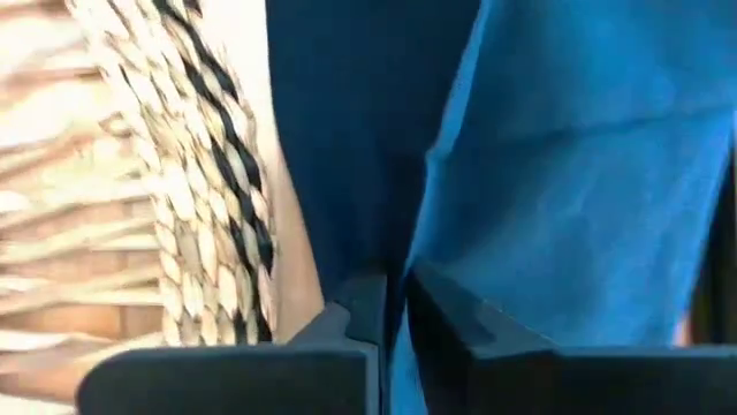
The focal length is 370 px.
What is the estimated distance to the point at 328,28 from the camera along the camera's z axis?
11.2 cm

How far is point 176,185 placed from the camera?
10.0 cm

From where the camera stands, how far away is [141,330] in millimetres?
98

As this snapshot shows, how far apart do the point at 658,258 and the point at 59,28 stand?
208 millimetres

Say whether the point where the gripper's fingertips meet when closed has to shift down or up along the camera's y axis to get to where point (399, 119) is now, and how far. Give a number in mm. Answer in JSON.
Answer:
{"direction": "up", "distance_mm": 46}

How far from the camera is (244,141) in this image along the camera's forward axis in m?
0.106

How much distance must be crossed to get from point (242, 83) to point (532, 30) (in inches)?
3.83

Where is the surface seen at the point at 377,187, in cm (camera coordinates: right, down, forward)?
(0.3, -0.6, 11.3)

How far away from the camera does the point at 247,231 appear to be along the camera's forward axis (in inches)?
4.20

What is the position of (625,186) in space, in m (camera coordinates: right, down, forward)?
(0.097, -0.008, 0.139)

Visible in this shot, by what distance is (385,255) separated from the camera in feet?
0.356

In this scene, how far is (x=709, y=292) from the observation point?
0.557 ft

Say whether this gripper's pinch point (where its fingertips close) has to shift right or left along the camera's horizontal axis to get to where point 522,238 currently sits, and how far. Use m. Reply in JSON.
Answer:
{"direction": "right", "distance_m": 0.042}

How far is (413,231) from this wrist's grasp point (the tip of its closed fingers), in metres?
0.013

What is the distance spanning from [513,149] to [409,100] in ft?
0.134

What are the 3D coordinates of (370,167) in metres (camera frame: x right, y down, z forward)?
(0.000, -0.012, 0.113)

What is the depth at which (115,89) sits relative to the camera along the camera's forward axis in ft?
0.313

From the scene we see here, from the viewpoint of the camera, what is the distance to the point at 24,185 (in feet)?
0.294

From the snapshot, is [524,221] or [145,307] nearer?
[145,307]

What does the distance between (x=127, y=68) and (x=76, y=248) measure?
48 mm

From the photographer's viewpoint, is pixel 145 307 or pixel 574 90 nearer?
pixel 145 307

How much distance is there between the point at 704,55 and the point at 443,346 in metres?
0.157

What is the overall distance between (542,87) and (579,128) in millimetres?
20

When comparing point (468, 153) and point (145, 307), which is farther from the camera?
point (468, 153)

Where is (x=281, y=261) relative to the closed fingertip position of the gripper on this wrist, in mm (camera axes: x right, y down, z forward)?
(-36, -3, 2)
